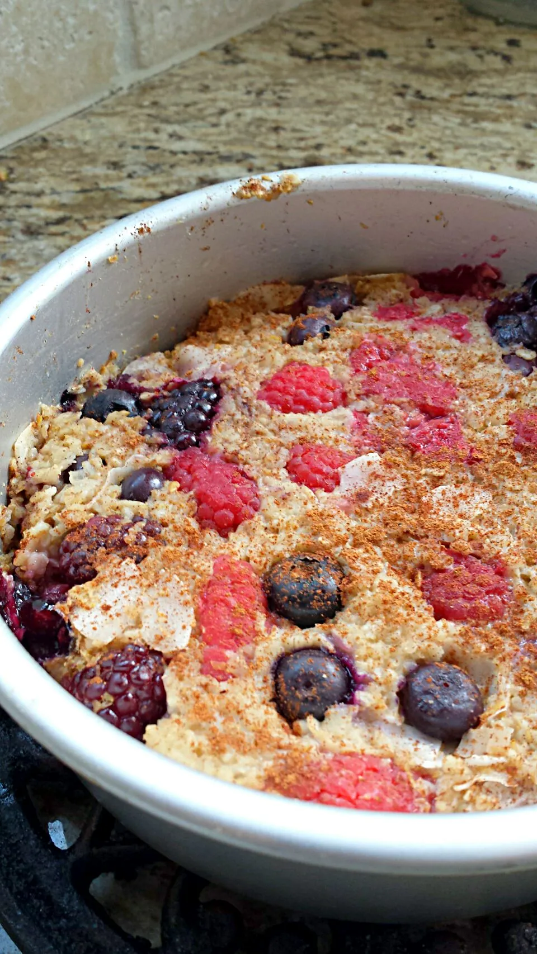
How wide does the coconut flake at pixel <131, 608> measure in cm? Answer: 1.4 centimeters
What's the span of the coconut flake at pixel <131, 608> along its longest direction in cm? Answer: 2.5 centimeters
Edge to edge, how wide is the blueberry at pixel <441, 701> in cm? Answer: 1.5 centimeters
